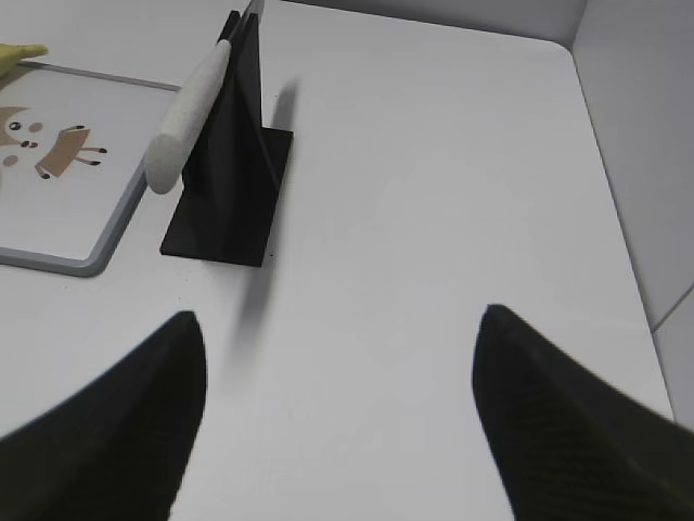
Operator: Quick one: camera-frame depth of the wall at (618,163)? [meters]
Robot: 0.502 m.
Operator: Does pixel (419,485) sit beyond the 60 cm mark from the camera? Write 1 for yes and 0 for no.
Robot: 0
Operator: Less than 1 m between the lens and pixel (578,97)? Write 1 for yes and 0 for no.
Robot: 1
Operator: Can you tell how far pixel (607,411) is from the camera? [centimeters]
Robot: 7.7 cm.
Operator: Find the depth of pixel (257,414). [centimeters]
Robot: 34.7 cm.
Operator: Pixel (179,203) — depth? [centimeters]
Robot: 44.3 cm.
